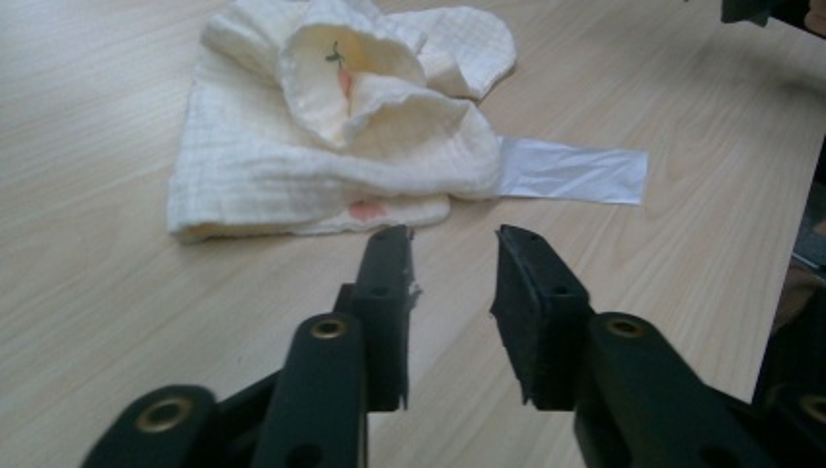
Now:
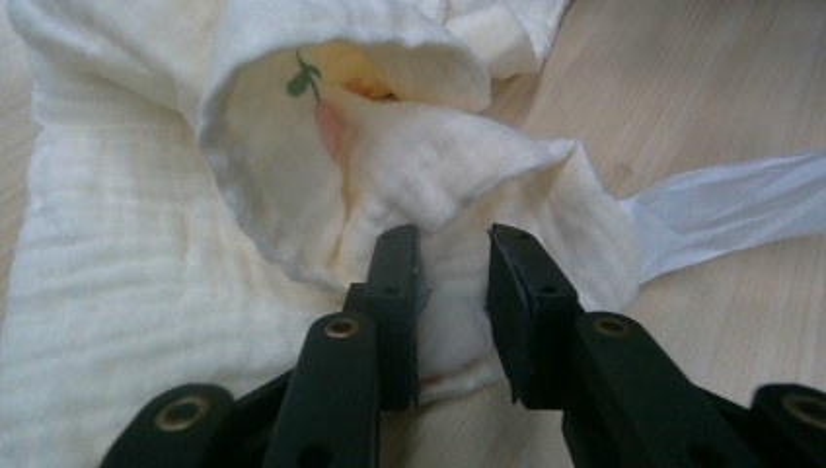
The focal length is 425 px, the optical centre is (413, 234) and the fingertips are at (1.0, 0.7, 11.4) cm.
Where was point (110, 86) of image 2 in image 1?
[237, 67]
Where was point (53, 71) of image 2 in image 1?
[209, 56]
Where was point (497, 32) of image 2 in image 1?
[440, 61]
